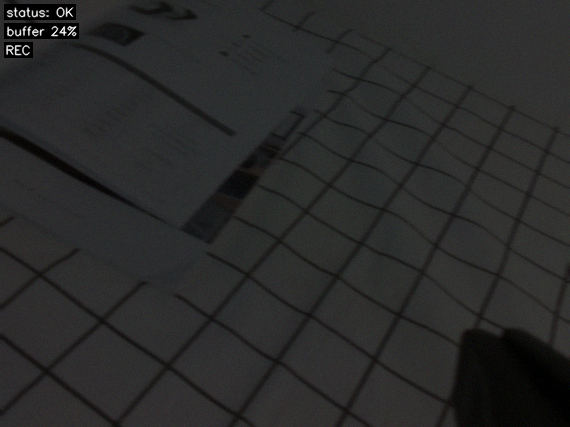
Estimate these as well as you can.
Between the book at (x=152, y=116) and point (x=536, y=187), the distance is 0.335 m.
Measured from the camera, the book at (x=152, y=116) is 0.422 m away.
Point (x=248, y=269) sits 0.359 m from the camera.
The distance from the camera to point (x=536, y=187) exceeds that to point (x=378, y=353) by 0.145 m.
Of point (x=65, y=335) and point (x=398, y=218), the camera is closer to point (x=65, y=335).
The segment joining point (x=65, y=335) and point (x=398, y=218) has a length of 0.249 m.
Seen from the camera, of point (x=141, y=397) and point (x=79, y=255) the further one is point (x=79, y=255).
